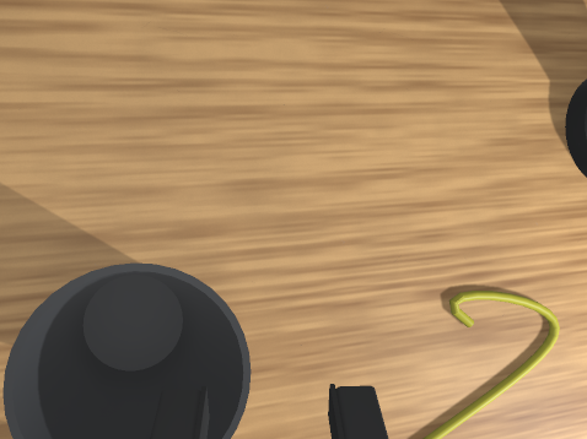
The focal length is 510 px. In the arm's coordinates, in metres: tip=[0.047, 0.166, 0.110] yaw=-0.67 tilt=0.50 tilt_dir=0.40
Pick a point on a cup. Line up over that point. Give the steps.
Cup: at (124, 356)
Spot straight below the gripper: (212, 324)
Error right in the picture ≈ -0.040 m
Error up in the picture ≈ -0.029 m
Picture right, in the arm's axes = (cos(yaw), sin(yaw)) = (cos(-0.67), sin(-0.67)) = (0.784, -0.621)
Picture up, in the arm's axes = (-sin(yaw), cos(yaw)) = (0.621, 0.784)
Move = error right × picture right + error up × picture up = -0.040 × (0.784, -0.621) + (-0.029) × (0.621, 0.784) = (-0.049, 0.002) m
Target = tip + move = (0.047, 0.166) + (-0.049, 0.002) = (-0.002, 0.168) m
Length of the move = √((-0.049)² + 0.002²) = 0.049 m
Lined up before moving (within 0.02 m)? 0.049 ≥ 0.02, so no
